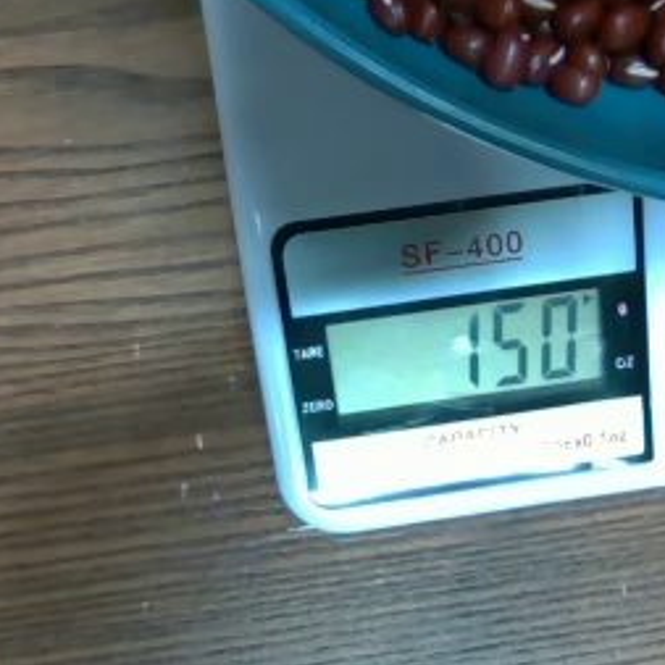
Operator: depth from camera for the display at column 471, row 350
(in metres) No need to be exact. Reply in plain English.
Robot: In this image, the depth of the display at column 471, row 350 is roughly 0.16 metres.
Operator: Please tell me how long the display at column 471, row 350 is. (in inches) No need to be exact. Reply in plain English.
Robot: The true length of the display at column 471, row 350, not its pixel size, is 2 inches.
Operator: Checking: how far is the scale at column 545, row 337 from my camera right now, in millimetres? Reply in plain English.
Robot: The range from the camera to the scale at column 545, row 337 is 163 millimetres.
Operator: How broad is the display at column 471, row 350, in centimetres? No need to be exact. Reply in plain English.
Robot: The physical width of the display at column 471, row 350 comes out to 2 centimetres.
